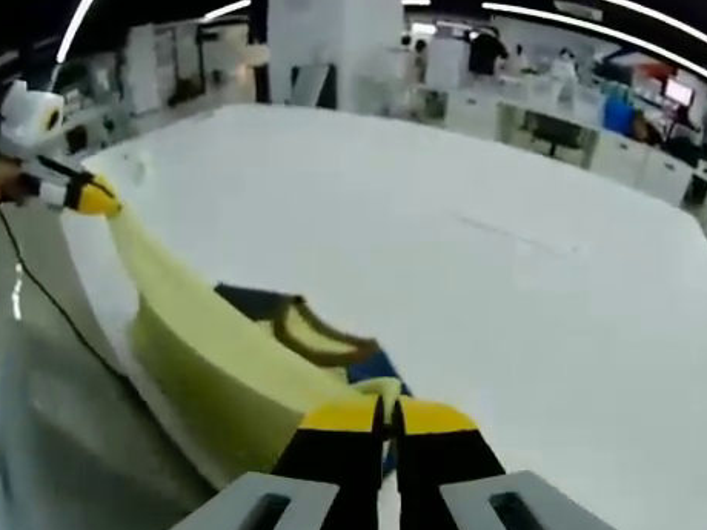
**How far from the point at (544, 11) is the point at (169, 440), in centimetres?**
The Euclidean distance from the point at (169, 440) to the point at (544, 11) measures 746.7cm.

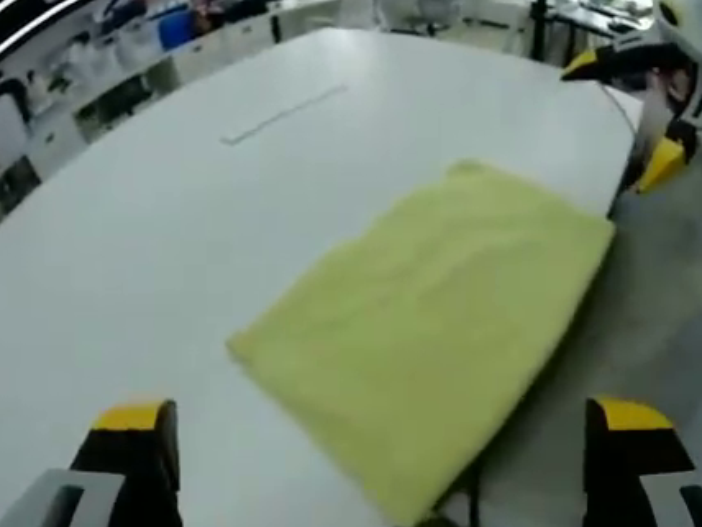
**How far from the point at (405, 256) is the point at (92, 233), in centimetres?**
The Euclidean distance from the point at (92, 233) to the point at (405, 256) measures 52.5cm.

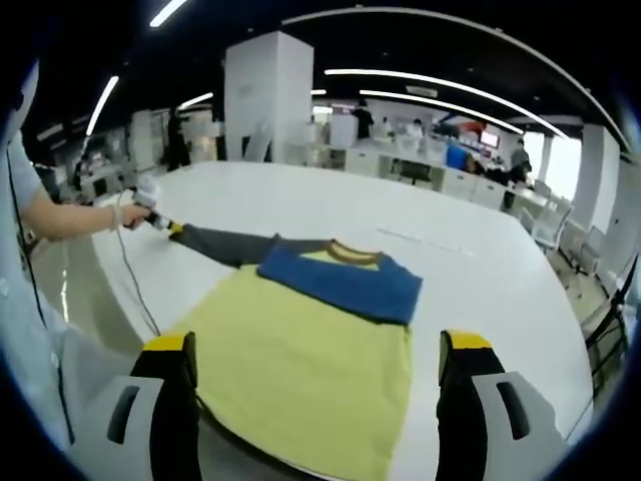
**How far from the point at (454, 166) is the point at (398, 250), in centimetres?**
The Euclidean distance from the point at (398, 250) to the point at (454, 166) measures 217.8cm.

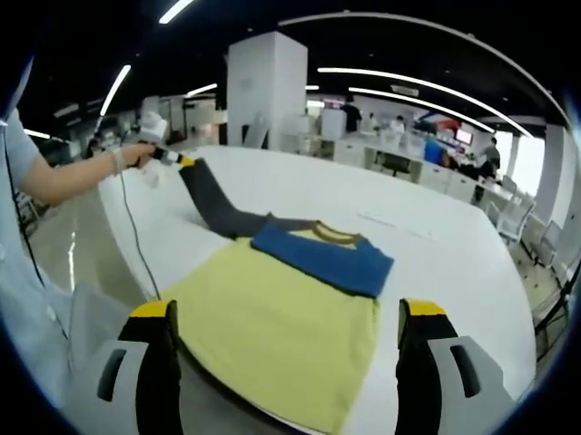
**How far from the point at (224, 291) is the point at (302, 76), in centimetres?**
The Euclidean distance from the point at (302, 76) to the point at (224, 291) measures 370.9cm.

